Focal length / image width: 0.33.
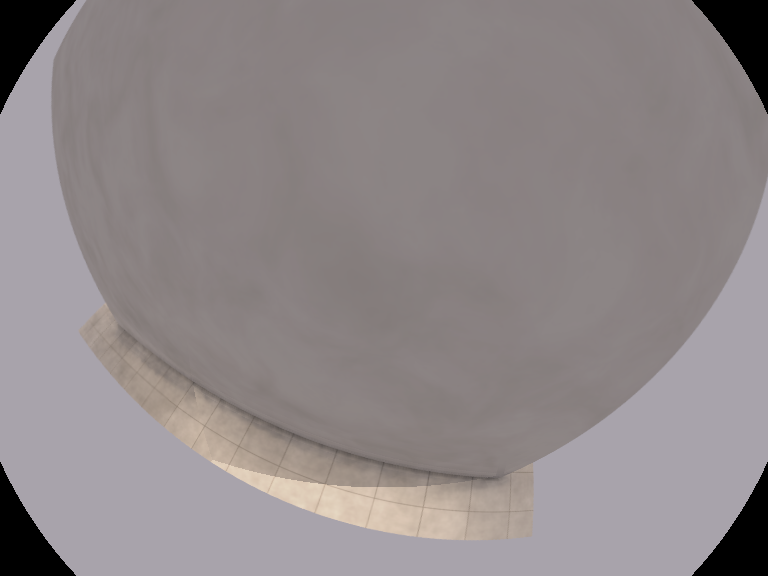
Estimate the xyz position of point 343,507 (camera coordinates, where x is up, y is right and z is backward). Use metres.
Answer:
(-1.252, -0.231, -1.055)

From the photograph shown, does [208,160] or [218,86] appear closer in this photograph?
[218,86]

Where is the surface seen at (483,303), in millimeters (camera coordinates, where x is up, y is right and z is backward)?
(-31, 201, -487)

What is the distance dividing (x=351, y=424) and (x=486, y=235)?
0.977 metres

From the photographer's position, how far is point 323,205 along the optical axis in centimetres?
44.1

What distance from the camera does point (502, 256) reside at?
0.419 metres

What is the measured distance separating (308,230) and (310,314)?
9.24 inches

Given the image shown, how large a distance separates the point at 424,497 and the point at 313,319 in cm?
135.6

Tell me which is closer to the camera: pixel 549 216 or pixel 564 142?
pixel 564 142

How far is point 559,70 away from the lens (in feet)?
0.688

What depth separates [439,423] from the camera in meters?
0.834

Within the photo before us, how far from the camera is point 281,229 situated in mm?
492

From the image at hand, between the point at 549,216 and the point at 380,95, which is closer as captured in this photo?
the point at 380,95

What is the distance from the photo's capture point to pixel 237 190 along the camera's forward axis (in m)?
0.456

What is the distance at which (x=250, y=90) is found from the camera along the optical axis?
0.322 m

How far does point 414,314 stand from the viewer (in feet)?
1.787

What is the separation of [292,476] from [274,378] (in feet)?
2.613

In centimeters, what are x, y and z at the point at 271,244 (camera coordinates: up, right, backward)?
(9.7, -25.0, -52.1)

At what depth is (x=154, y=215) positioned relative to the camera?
1.835ft

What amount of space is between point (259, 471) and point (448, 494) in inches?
45.75

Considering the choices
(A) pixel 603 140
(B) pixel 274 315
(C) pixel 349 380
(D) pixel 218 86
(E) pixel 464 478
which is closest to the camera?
(A) pixel 603 140

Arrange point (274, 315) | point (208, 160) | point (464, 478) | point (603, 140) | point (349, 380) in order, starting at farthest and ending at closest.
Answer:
1. point (464, 478)
2. point (349, 380)
3. point (274, 315)
4. point (208, 160)
5. point (603, 140)

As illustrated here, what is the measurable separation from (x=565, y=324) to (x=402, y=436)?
2.726 ft
